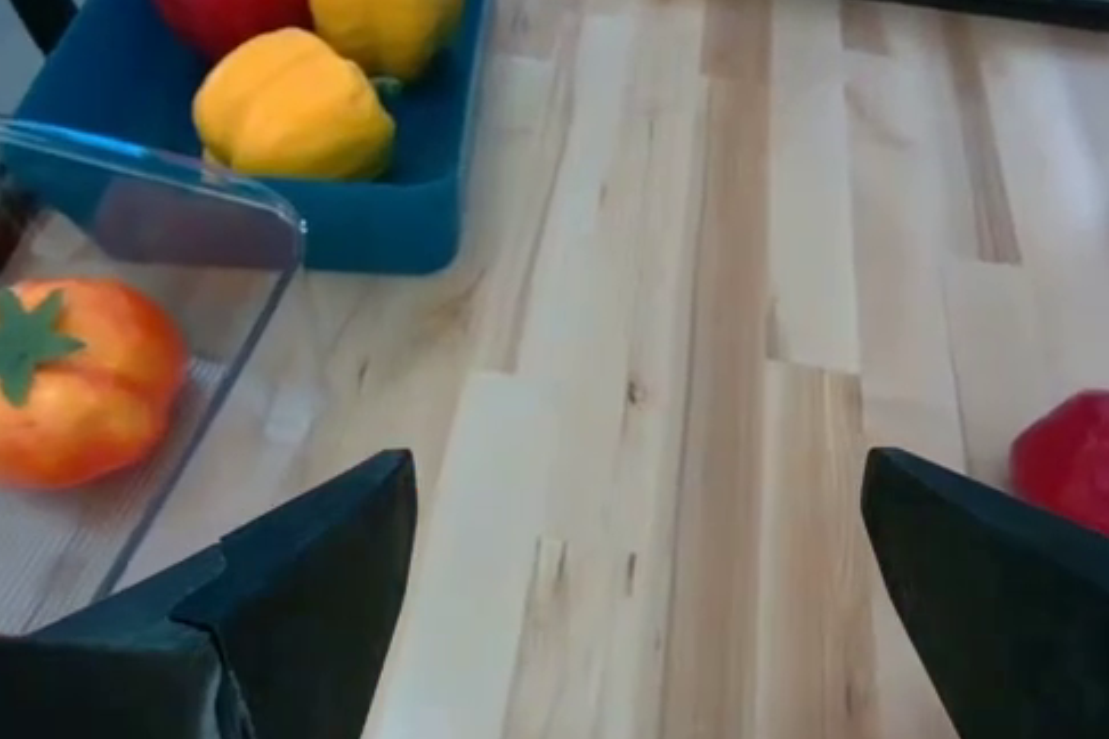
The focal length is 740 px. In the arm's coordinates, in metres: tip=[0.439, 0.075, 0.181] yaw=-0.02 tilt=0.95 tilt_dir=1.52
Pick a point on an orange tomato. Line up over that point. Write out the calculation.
Orange tomato: at (53, 379)
Spot straight below the gripper: (577, 705)
Offset right in the image ~ -0.179 m
Offset up in the image ~ 0.086 m
Image right, in the arm's axes = (cos(yaw), sin(yaw)) = (cos(-0.02), sin(-0.02)) = (1.000, -0.020)
Image up, in the arm's axes = (-sin(yaw), cos(yaw)) = (0.020, 1.000)
Move = offset right * image right + offset up * image up = -0.179 * (1.000, -0.020) + 0.086 * (0.020, 1.000) = (-0.177, 0.090) m
New position = tip + move = (0.439, 0.075) + (-0.177, 0.090) = (0.262, 0.165) m
Distance to move = sqrt((-0.177)**2 + 0.090**2) = 0.199 m
Lined up before moving (within 0.02 m)? 0.199 >= 0.02, so no
